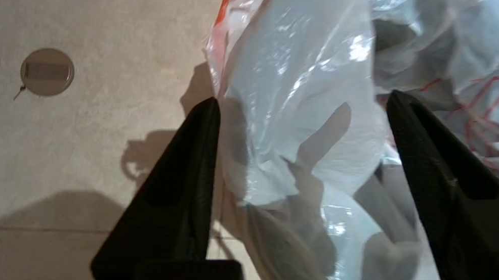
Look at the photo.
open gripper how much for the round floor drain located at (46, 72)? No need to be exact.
6 centimeters
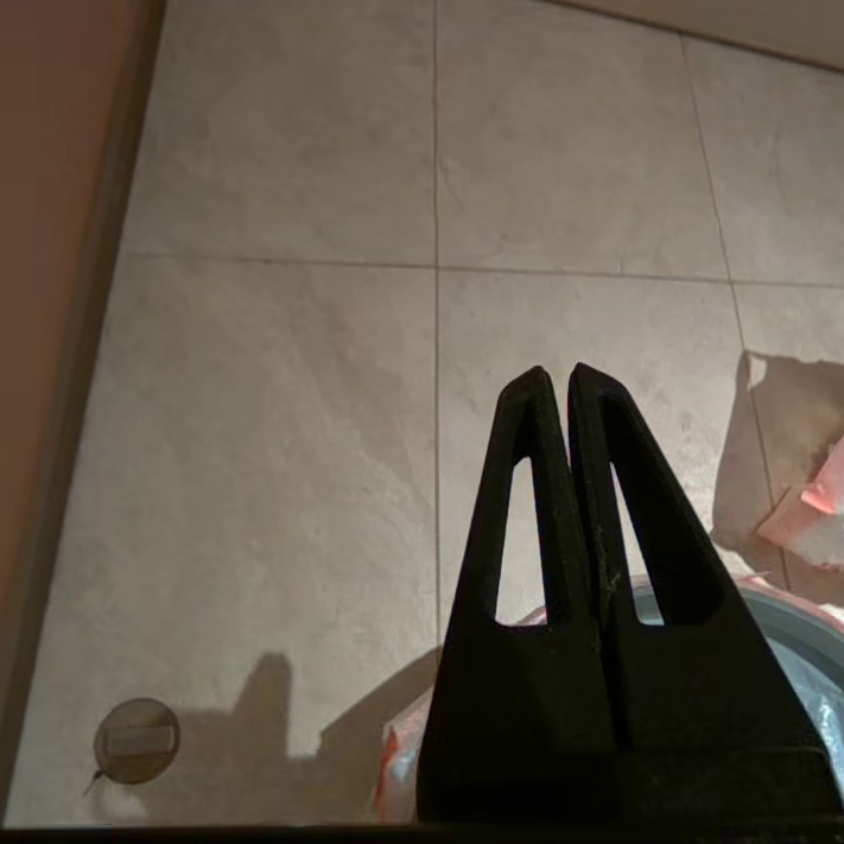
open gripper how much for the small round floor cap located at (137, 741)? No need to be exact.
6 centimeters
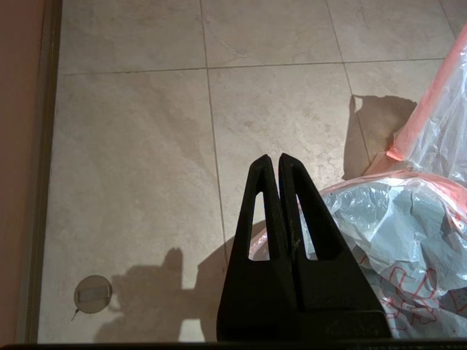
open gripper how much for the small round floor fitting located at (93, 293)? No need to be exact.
6 centimeters
